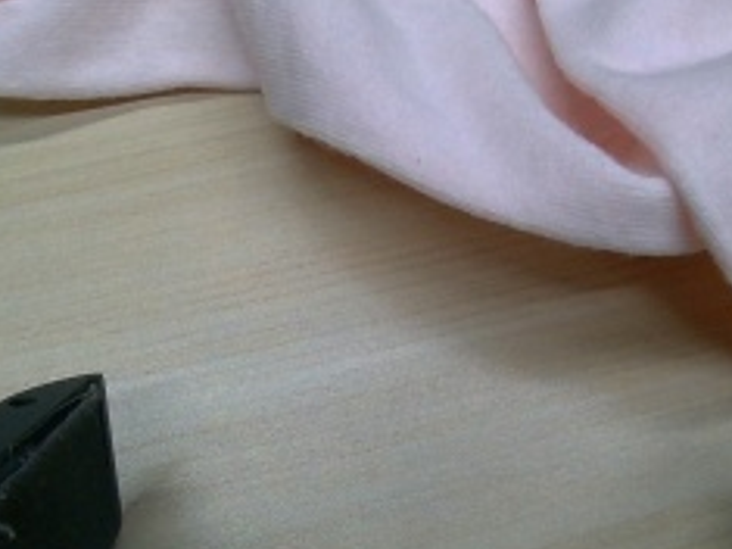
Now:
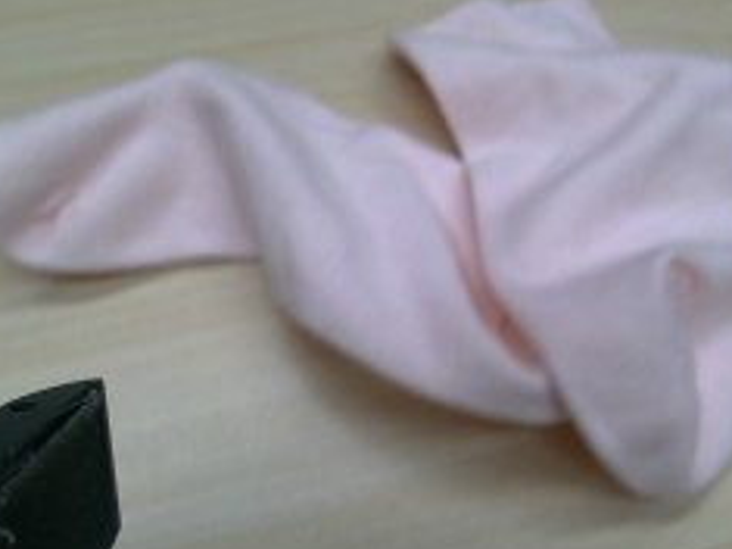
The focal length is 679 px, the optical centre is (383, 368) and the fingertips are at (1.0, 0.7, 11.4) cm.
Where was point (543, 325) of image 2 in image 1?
[658, 107]
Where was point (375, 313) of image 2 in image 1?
[410, 110]
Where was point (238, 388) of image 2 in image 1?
[228, 242]
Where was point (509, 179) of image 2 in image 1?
out of view
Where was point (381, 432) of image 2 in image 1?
[420, 293]
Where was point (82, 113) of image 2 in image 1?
out of view
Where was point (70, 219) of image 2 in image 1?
[1, 23]
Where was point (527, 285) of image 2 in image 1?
[626, 67]
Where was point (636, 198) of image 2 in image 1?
out of view
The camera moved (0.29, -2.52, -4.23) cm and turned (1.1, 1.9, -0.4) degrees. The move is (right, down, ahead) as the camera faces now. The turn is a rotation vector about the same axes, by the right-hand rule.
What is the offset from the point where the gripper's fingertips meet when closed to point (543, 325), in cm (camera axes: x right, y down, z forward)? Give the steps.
Same point in image 1: (658, 107)
Lens distortion: small
Corrected for the turn = (658, 107) rotated by (-1.1, -1.9, 0.4) degrees = (632, 127)
Shift in y = 127 − 325 = -198 px
Pixels from centre = 127 − 368 = -241 px
Depth = (focal length × move down − pixels from centre × move ahead) ÷ shift = (679 × (-2.52) − (-241) × (-4.23)) ÷ (-198) = (-1711.08 − 1019.43) ÷ (-198) = -2730.51 ÷ (-198) = 13.8 cm
Right of the camera = (x − centre x) × depth ÷ focal length = (543 − 383) × 13.8 ÷ 679 = 3.3 cm
Down from the camera = (y − centre y) × depth ÷ focal length = (325 − 368) × 13.8 ÷ 679 = -0.9 cm
Offset = (right, down, depth) − fingertips = (3.3, -0.9, 13.8) − (1.0, 0.7, 11.4) = (2.3, -1.6, 2.4) cm
Would the fingertips close on that exact spot? no
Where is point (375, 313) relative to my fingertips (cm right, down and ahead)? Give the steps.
Same point in image 1: (410, 110)
Lens distortion: small
Corrected for the turn = (410, 110) rotated by (-1.1, -1.9, 0.4) degrees = (389, 125)
Shift in y = 125 − 313 = -188 px
Pixels from centre = 125 − 368 = -243 px
Depth = (focal length × move down − pixels from centre × move ahead) ÷ shift = (679 × (-2.52) − (-243) × (-4.23)) ÷ (-188) = (-1711.08 − 1027.89) ÷ (-188) = -2738.97 ÷ (-188) = 14.6 cm
Right of the camera = (x − centre x) × depth ÷ focal length = (375 − 383) × 14.6 ÷ 679 = -0.2 cm
Down from the camera = (y − centre y) × depth ÷ focal length = (313 − 368) × 14.6 ÷ 679 = -1.2 cm
Offset = (right, down, depth) − fingertips = (-0.2, -1.2, 14.6) − (1.0, 0.7, 11.4) = (-1.2, -1.9, 3.2) cm
Would the fingertips close on that exact spot? no
